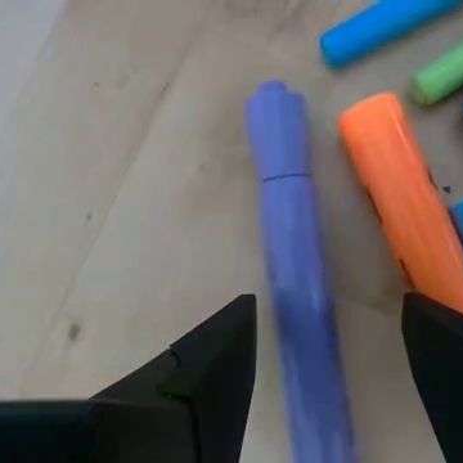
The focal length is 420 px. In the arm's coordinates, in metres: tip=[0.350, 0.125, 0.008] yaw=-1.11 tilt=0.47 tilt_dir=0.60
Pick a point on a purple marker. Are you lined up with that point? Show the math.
Purple marker: at (297, 296)
Where the gripper would land: (325, 307)
Error right in the image ≈ -0.008 m
Error up in the image ≈ 0.003 m
Image right, in the arm's axes = (cos(yaw), sin(yaw)) = (cos(-1.11), sin(-1.11)) = (0.445, -0.896)
Image up, in the arm's axes = (-sin(yaw), cos(yaw)) = (0.896, 0.445)
Move = error right * image right + error up * image up = -0.008 * (0.445, -0.896) + 0.003 * (0.896, 0.445) = (-0.001, 0.009) m
New position = tip + move = (0.350, 0.125) + (-0.001, 0.009) = (0.349, 0.134) m
Distance to move = sqrt((-0.001)^2 + 0.009^2) = 0.009 m
Lined up (within 0.02 m)? 0.009 < 0.02, so yes
